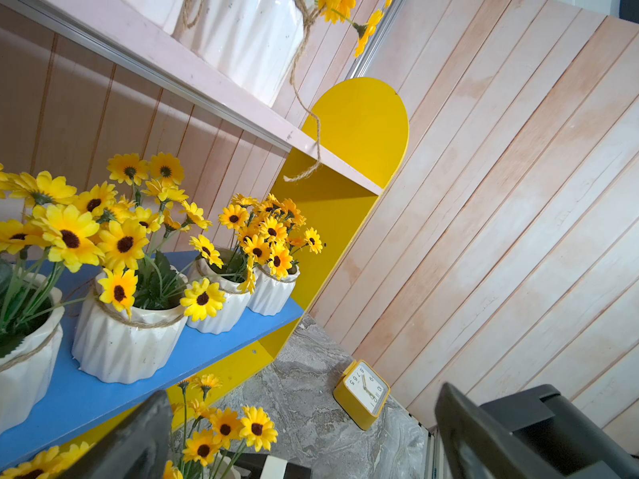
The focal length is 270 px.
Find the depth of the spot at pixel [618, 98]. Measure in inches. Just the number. 23.5
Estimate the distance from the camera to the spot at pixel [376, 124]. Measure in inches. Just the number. 18.1
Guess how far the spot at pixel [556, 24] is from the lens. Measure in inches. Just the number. 25.1
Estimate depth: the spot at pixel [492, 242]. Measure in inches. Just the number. 27.2
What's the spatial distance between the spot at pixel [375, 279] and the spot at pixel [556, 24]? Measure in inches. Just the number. 27.0
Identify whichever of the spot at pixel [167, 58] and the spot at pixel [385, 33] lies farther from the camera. spot at pixel [385, 33]
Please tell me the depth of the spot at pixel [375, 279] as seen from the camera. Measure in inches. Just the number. 32.1
